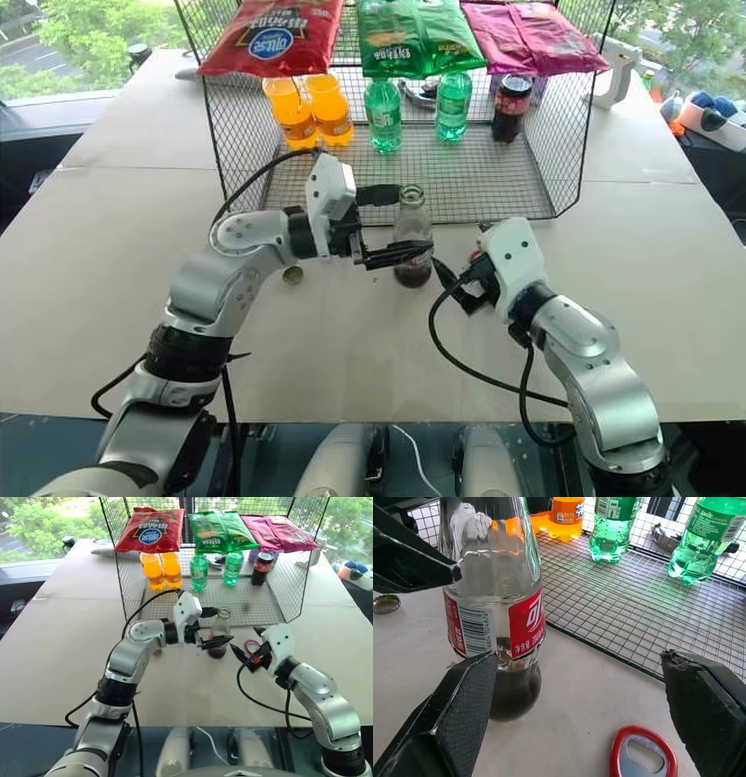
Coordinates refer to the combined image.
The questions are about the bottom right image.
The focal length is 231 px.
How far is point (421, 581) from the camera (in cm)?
7.9
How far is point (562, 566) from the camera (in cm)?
34.5
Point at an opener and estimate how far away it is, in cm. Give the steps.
Position in the image: (644, 760)
Edge pixels: (610, 750), (672, 750)
Apparent span = 672 - 610 = 62 px
Physical span ≈ 4.4 cm
Depth = focal length × physical span / apparent span = 231 × 4.4 / 62 = 16.4 cm
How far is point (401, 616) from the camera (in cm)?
23.6
